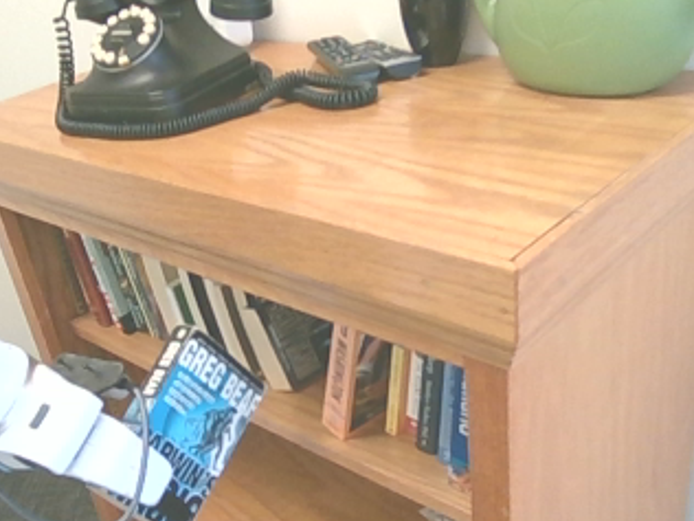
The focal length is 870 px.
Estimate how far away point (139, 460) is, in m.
0.659
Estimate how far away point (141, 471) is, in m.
0.660
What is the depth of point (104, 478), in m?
0.643
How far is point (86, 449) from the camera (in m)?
0.647
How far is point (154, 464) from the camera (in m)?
0.668
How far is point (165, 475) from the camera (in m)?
0.675
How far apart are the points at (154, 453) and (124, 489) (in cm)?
3.6
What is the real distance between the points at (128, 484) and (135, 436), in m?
0.036
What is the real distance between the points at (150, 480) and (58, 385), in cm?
10.0
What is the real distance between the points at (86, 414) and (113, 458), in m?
0.038
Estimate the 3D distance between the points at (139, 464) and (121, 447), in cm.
2.0
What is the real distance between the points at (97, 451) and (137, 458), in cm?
3.1
